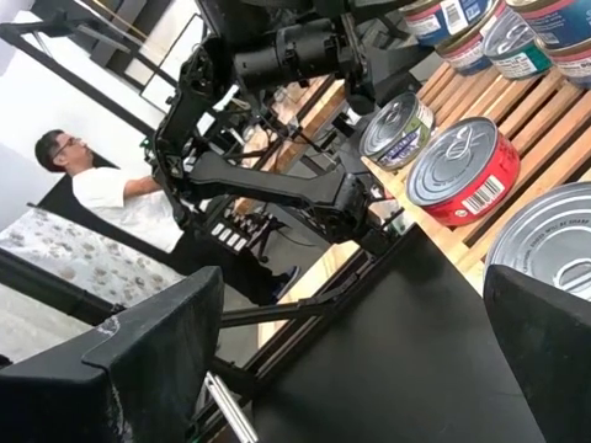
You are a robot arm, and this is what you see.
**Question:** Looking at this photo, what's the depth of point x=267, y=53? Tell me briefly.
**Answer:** From where the picture was taken, point x=267, y=53 is about 0.424 metres away.

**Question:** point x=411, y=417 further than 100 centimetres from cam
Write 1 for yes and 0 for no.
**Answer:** 0

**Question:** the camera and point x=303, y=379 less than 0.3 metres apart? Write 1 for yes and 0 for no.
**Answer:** 0

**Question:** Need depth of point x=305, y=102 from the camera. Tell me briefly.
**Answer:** From the viewpoint of this photo, point x=305, y=102 is 1.706 metres away.

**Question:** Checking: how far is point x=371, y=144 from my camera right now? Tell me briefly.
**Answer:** Point x=371, y=144 is at a depth of 0.455 metres.

